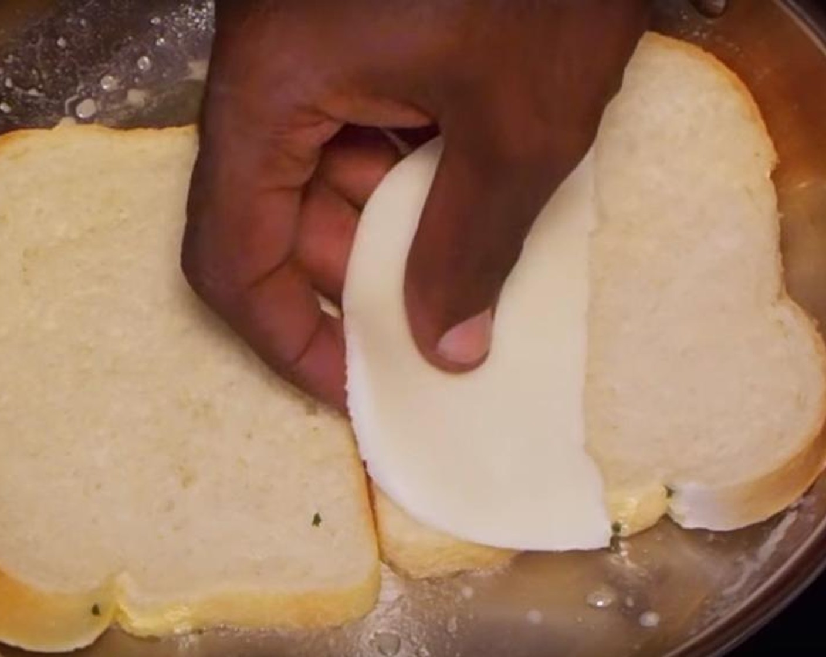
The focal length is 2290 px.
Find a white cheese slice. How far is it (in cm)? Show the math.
Position in the image: (496, 407)
Endpoints: (429, 143), (515, 546)
Apparent size = √((515 − 429)² + (546 − 143)²) = 412 px
Physical size ≈ 11.5 cm
Depth = focal length × physical size / apparent size = 2290 × 11.5 / 412 = 63.9 cm
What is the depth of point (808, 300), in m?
0.696
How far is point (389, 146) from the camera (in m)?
0.651
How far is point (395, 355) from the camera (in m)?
0.630
